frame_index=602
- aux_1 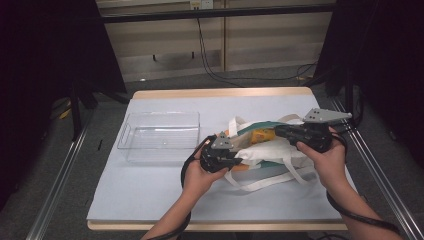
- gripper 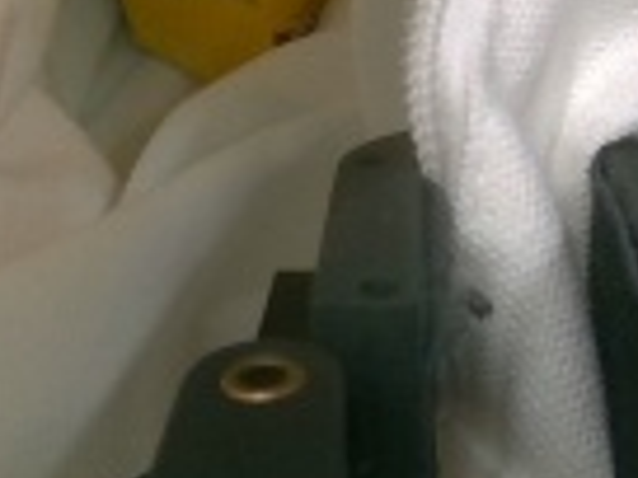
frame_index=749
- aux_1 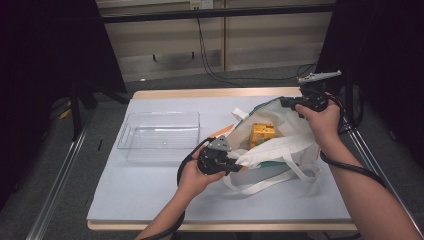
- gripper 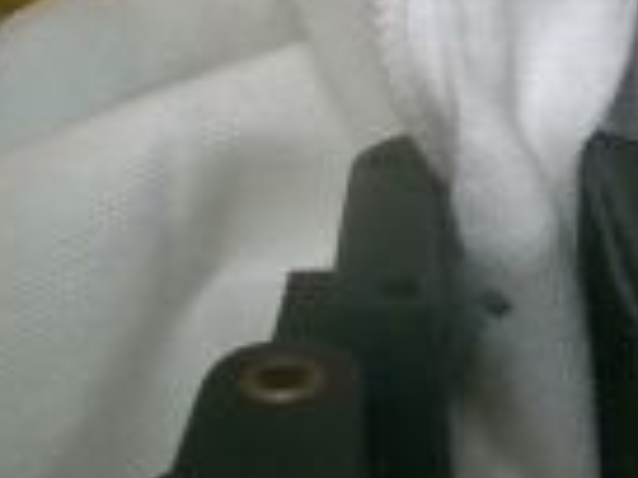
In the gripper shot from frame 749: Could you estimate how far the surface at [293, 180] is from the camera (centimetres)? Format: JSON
{"result_cm": 13.5}

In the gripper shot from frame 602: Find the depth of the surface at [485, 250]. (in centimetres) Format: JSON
{"result_cm": 8.8}

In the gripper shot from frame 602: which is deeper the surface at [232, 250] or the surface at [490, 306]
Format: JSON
{"result": "surface at [232, 250]"}

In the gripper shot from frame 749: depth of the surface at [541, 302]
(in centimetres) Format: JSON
{"result_cm": 8.6}

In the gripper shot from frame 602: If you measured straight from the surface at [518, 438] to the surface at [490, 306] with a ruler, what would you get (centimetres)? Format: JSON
{"result_cm": 1.1}

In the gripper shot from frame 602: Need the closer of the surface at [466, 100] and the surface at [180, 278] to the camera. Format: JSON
{"result": "surface at [466, 100]"}

